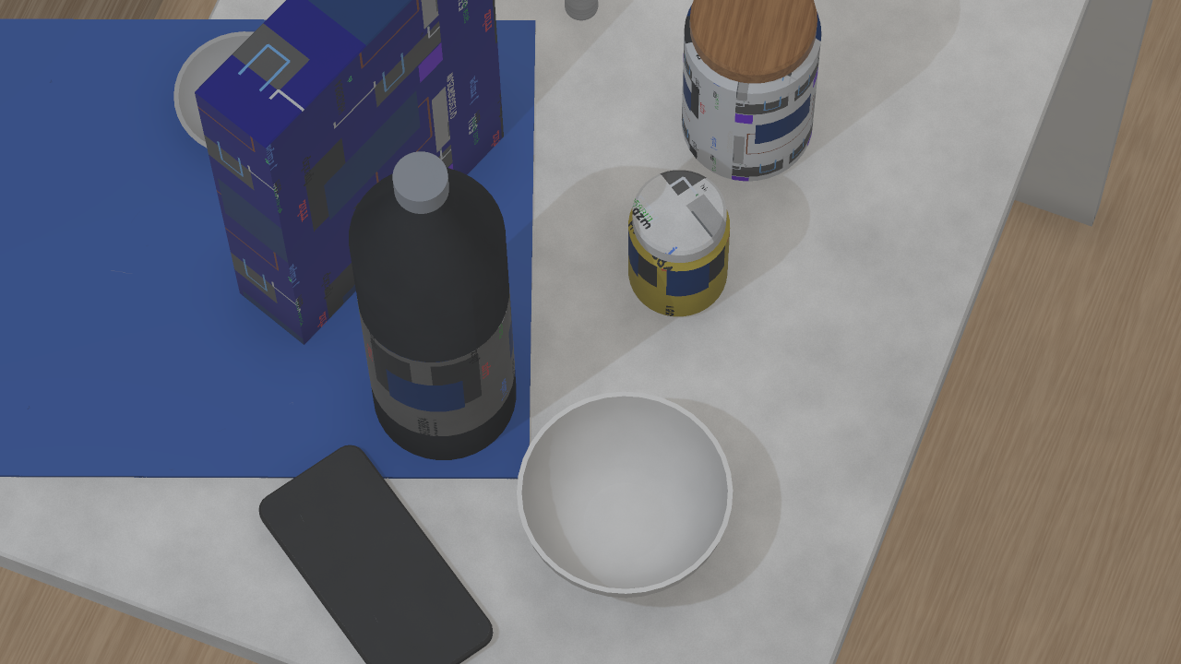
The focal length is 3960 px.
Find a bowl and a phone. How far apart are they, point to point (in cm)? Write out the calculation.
Bowl: at (625, 493), depth ≈ 239.8 cm
Phone: at (374, 564), depth ≈ 237.4 cm
Offset in the image plane ≈ 15.7 cm
Depth offset = 239.8 - 237.4 = 2.4 cm
Total distance = √(offset in the image plane² + depth offset²) = √(15.7² + 2.4²) = 15.9 cm
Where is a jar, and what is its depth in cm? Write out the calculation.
Pixel: (749, 84)
Opposite edges: (683, 88), (815, 91)
Span in pixels = √((815 - 683)² + (91 - 88)²) = 132 px
True span ≈ 8.0 cm
Distance = focal length · true span / span in pixels = 3960 · 8.0 / 132 = 240.0 cm
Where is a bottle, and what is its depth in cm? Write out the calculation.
Pixel: (435, 308)
Opposite edges: (360, 317), (509, 294)
Span in pixels = √((509 - 360)² + (317 - 294)²) = 151 px
True span ≈ 8.6 cm
Distance = focal length · true span / span in pixels = 3960 · 8.6 / 151 = 225.5 cm
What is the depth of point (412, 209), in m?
2.15
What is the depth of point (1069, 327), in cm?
345.0
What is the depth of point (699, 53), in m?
2.36
